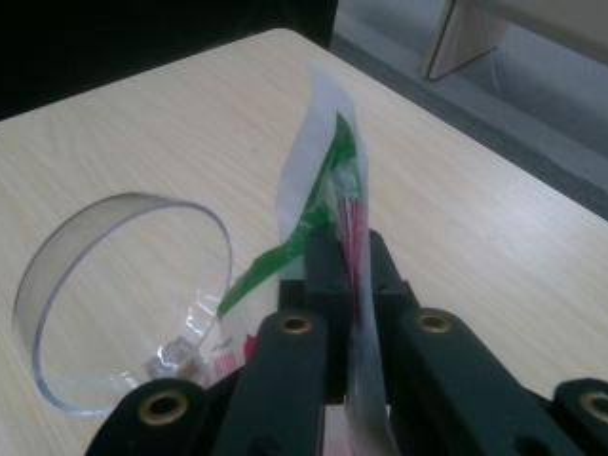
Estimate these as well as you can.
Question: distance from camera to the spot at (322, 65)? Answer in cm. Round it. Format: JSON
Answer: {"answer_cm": 52}

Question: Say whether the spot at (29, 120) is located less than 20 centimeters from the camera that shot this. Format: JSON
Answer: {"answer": false}

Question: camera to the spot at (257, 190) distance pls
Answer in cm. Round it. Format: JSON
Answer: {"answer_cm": 38}

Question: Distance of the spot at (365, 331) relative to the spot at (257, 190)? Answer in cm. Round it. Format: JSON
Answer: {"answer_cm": 31}

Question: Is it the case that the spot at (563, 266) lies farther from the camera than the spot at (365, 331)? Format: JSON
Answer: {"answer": true}

